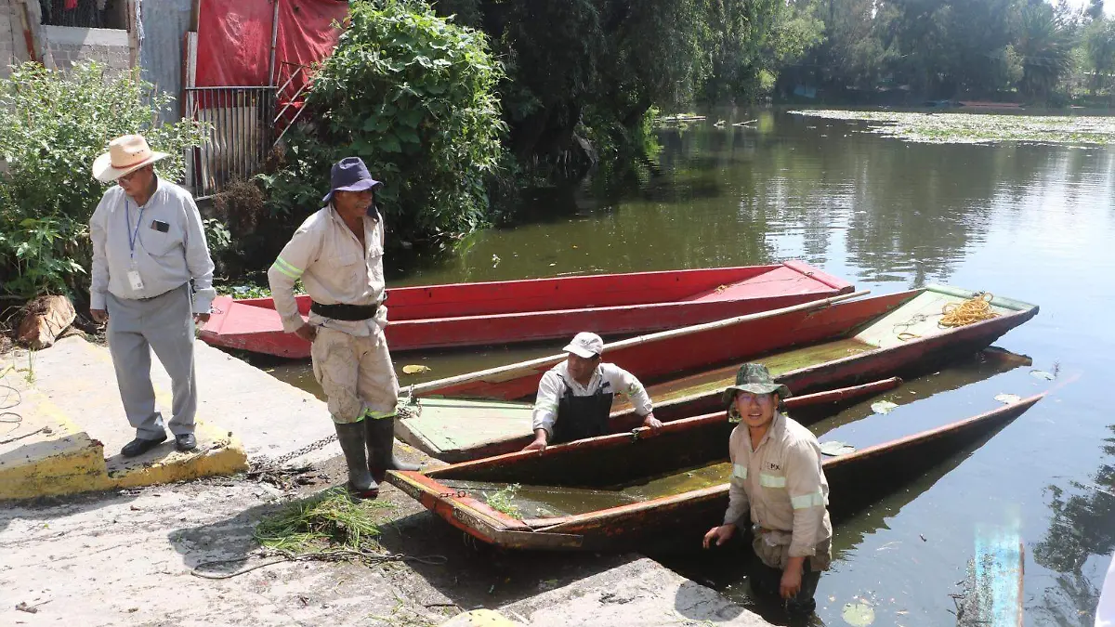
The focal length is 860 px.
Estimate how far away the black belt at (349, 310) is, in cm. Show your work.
Edges: (310, 310), (377, 311)
Real size ≈ 35.0 cm
Apparent size = √((377 − 310)² + (311 − 310)²) = 67 px
Distance from the camera = focal length × real size / apparent size = 860 × 35.0 / 67 = 449.3 cm
